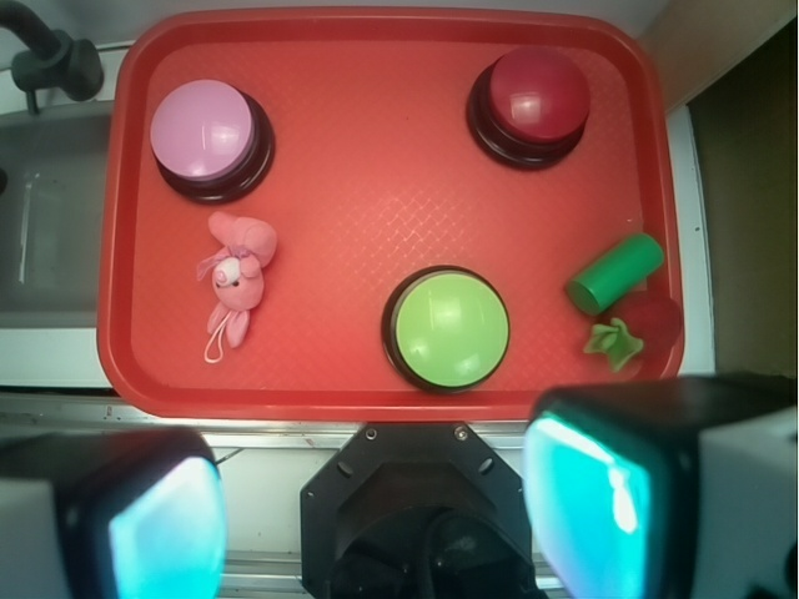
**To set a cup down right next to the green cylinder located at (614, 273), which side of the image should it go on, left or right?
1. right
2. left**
1.

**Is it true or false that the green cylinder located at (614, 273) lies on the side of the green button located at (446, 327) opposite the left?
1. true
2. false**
1.

